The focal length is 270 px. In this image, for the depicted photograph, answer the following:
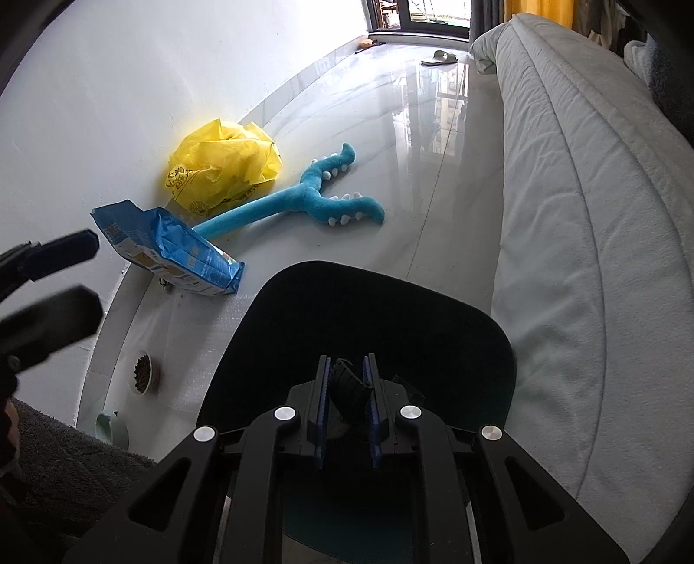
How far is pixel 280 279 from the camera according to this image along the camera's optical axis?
0.730ft

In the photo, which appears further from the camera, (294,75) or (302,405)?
(294,75)

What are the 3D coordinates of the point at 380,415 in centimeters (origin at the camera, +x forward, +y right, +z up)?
(7.8, 1.1, -3.9)

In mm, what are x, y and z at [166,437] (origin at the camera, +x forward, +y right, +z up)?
(457, -427, -345)

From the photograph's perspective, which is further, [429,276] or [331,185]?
[331,185]

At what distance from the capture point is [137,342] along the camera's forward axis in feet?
1.909

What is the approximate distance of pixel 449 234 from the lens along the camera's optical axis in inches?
20.73

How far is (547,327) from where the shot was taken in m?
0.122

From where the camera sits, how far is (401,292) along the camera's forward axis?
196mm

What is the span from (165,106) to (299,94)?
0.661m

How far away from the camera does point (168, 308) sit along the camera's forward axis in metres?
0.596

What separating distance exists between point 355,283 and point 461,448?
0.157 meters

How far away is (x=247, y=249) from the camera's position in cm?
61.1

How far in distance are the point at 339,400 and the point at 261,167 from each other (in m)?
0.665

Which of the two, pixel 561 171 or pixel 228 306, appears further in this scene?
pixel 228 306

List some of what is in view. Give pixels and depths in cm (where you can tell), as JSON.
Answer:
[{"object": "blue printed bag", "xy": [174, 252], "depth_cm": 38.6}, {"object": "crumpled yellow plastic bag", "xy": [224, 169], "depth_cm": 58.5}, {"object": "pale green bowl", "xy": [114, 430]}, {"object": "teal plush toy", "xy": [304, 198], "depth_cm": 58.2}, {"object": "small dark crumpled scrap", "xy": [347, 388], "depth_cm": 10.3}, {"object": "glossy pale floor", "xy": [425, 182], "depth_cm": 59.6}]

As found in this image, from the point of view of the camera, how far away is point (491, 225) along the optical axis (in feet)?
1.696

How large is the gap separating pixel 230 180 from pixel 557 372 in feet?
2.413
